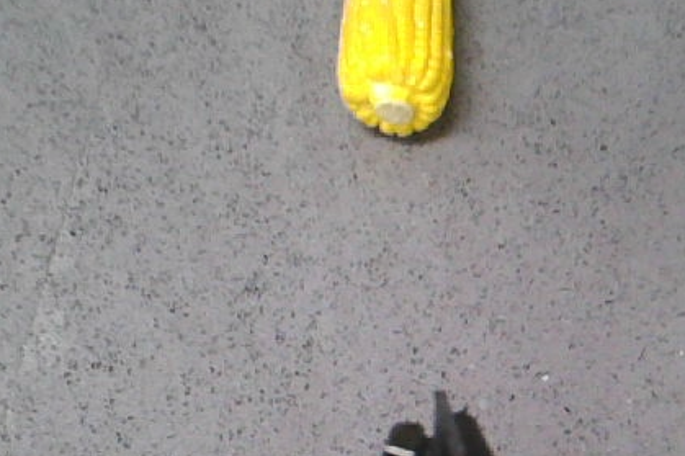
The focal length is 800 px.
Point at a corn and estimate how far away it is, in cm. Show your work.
Position in the image: (398, 18)
Endpoints: (344, 12), (452, 12)
Size in pixels = 452 − 344 = 108 px
Physical size ≈ 4.9 cm
Distance = focal length × physical size / size in pixels = 800 × 4.9 / 108 = 36.3 cm
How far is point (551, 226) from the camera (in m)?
0.345
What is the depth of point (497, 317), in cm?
32.1
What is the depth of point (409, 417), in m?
0.297
